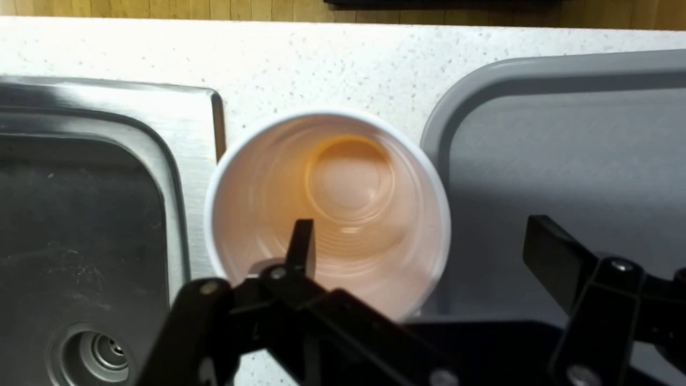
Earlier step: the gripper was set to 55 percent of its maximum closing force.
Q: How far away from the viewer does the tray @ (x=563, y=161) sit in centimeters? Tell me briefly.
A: 24.4cm.
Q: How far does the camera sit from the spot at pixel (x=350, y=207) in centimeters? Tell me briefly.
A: The camera is 26.3cm from the spot at pixel (x=350, y=207).
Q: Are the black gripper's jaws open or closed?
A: Open, spread apart
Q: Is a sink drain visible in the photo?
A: Yes, a sink drain can be seen at the lower left.
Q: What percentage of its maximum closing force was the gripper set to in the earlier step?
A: The gripper was set to 55 percent of its maximum closing force.
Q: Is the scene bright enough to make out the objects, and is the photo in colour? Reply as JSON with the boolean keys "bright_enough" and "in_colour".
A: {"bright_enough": true, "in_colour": true}
